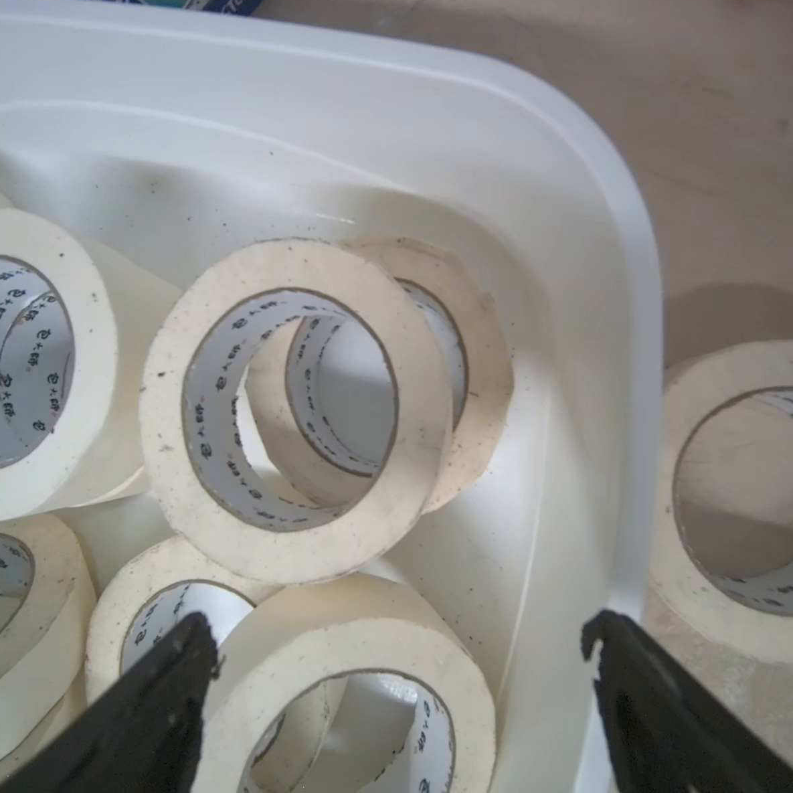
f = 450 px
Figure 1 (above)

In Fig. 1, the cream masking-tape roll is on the left.
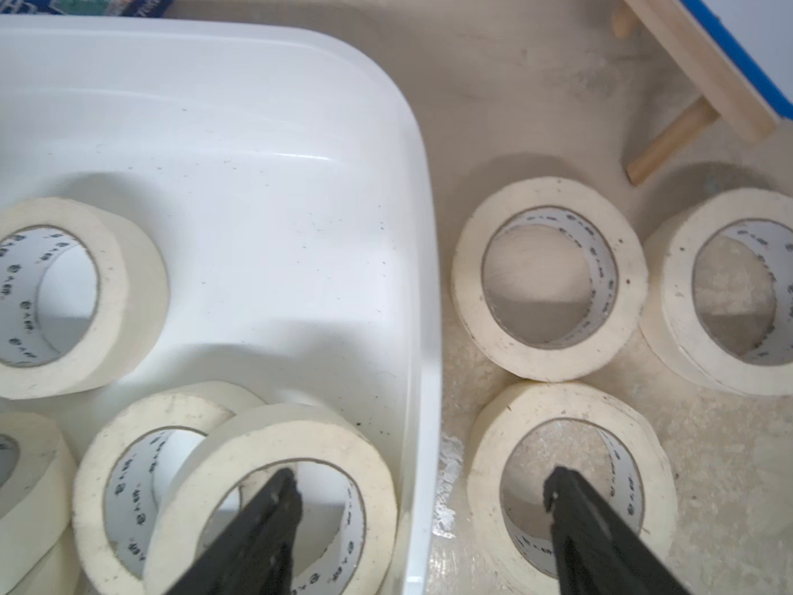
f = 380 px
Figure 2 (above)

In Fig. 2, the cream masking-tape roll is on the right.
